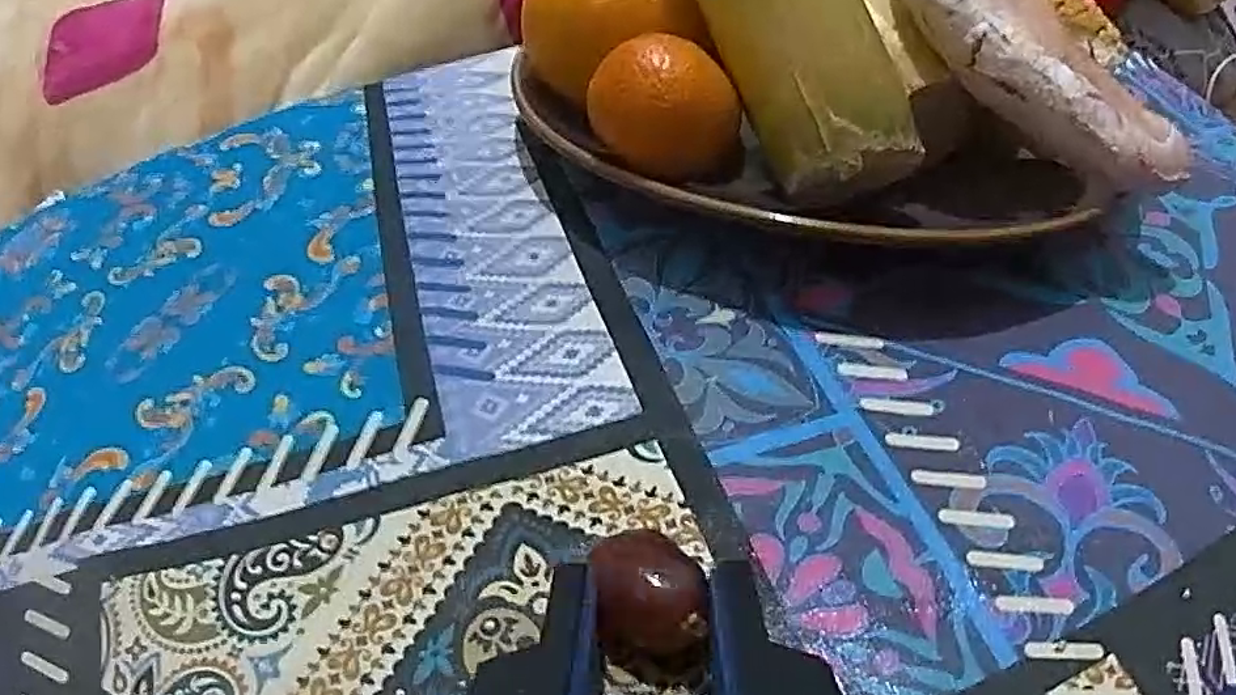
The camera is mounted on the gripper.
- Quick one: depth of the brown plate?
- About 20.1 centimeters
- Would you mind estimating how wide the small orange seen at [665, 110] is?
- About 3.5 centimeters
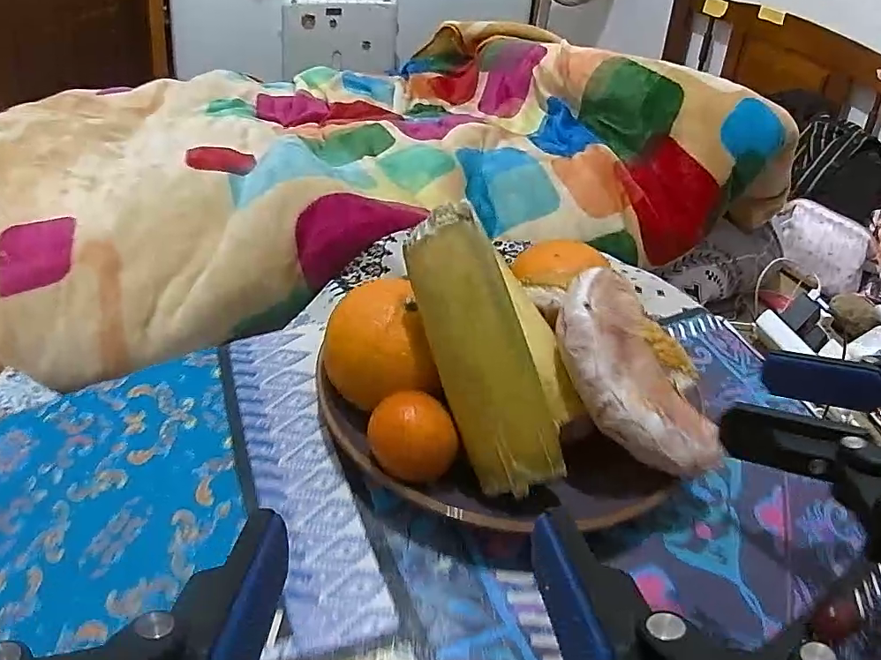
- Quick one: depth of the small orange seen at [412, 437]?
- About 20.4 centimeters
